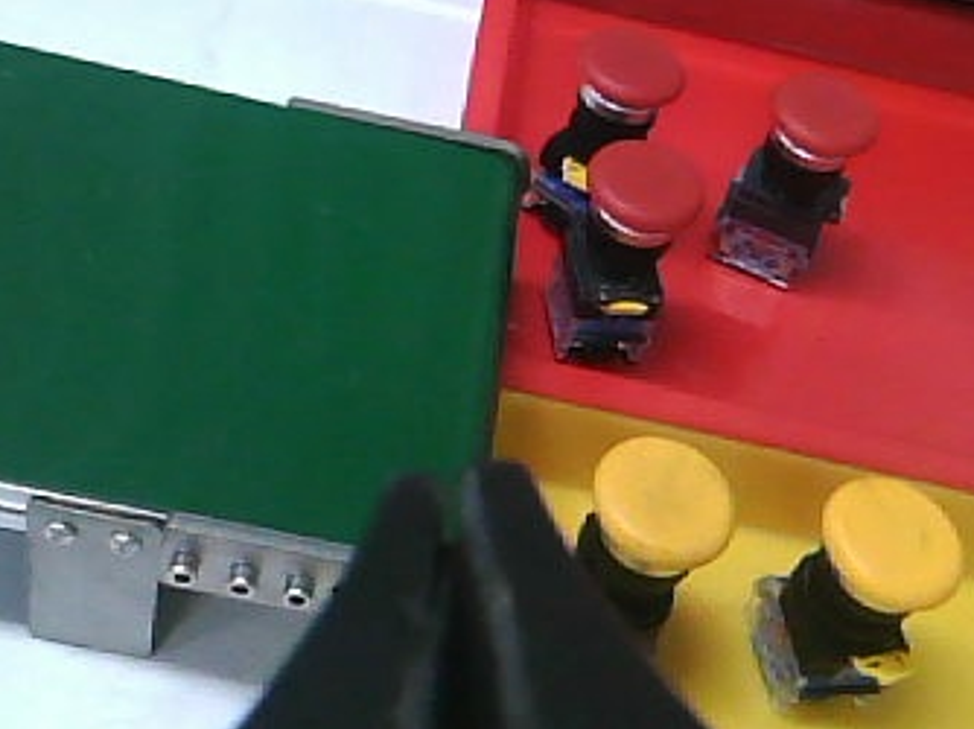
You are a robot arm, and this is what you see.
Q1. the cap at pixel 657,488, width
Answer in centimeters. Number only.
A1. 3.6

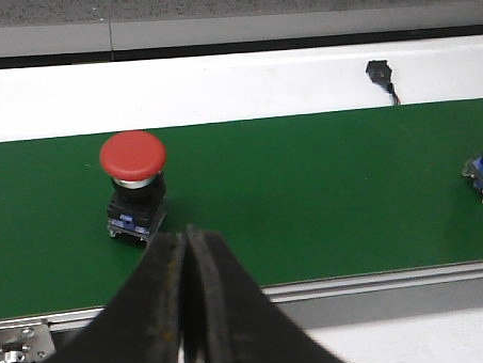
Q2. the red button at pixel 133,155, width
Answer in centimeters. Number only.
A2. 3.7

